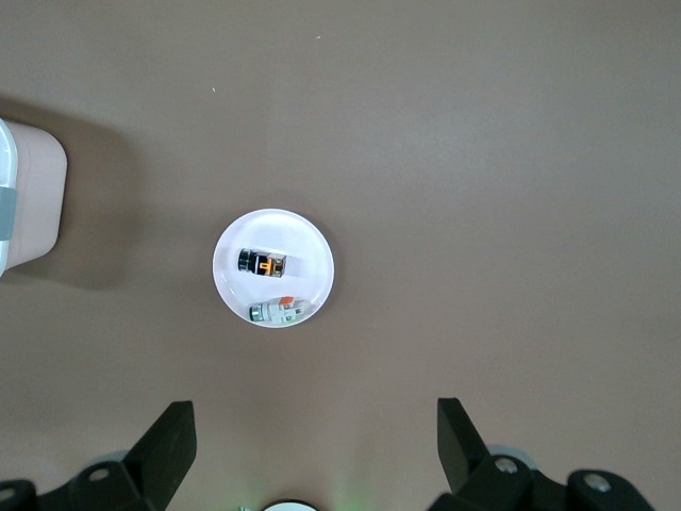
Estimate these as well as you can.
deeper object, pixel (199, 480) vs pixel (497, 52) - Pixel (199, 480).
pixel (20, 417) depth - 70.0 cm.
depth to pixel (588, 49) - 57.1 cm.
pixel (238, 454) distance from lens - 70.5 cm.
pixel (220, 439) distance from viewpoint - 70.0 cm.
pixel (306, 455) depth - 70.3 cm.
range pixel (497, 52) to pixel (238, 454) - 75.3 cm.
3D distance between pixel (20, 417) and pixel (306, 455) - 49.5 cm.
